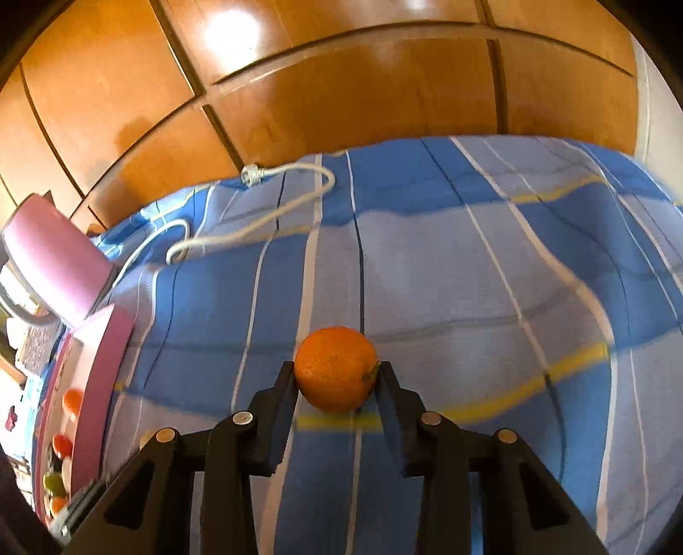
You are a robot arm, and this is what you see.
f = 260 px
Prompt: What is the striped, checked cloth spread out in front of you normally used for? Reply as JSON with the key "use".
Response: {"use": "covering and protecting a surface"}

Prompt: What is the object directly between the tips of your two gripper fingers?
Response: It is an orange.

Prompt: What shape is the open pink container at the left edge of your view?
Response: Rectangular, like a shallow box

Prompt: Does the orange at 335,367 fit in 19 mm of space side to side? Answer in JSON.
Response: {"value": false}

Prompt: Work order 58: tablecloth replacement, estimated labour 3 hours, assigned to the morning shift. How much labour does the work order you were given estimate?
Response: 3 hours

